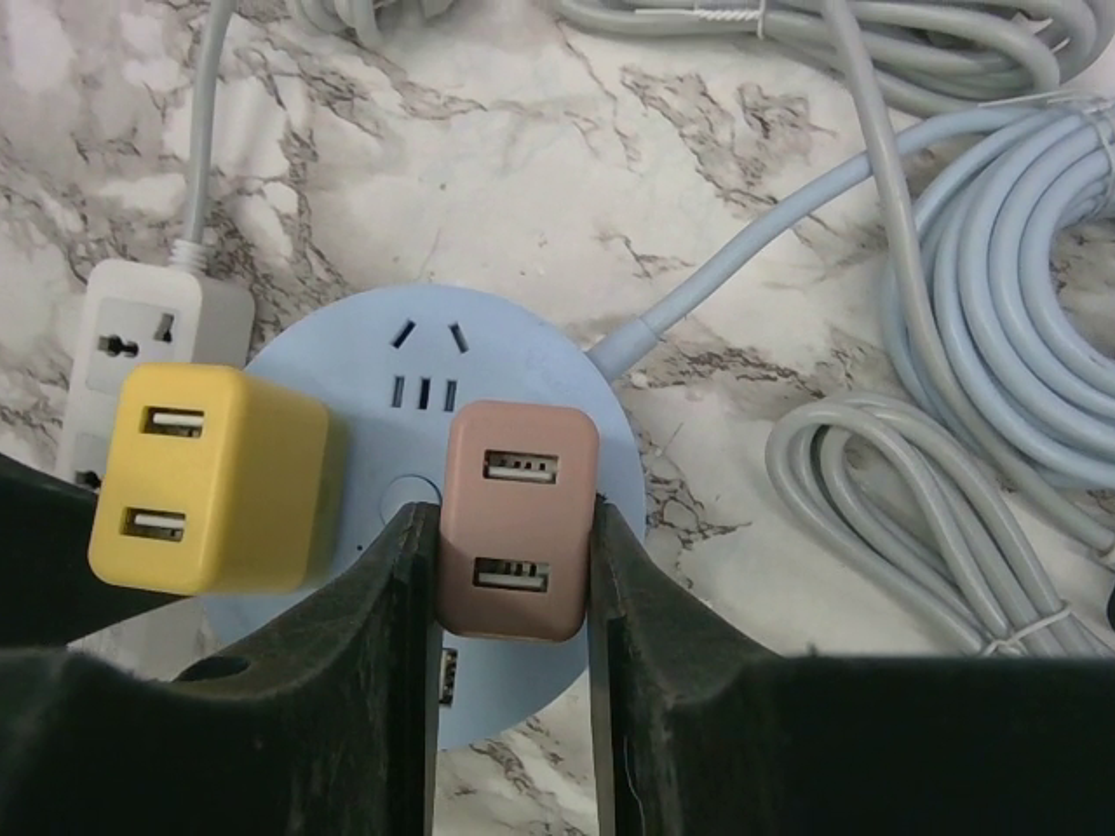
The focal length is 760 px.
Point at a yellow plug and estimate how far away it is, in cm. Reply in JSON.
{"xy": [222, 483], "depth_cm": 12.9}
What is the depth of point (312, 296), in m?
0.290
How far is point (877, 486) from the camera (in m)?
0.247
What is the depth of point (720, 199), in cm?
26.0
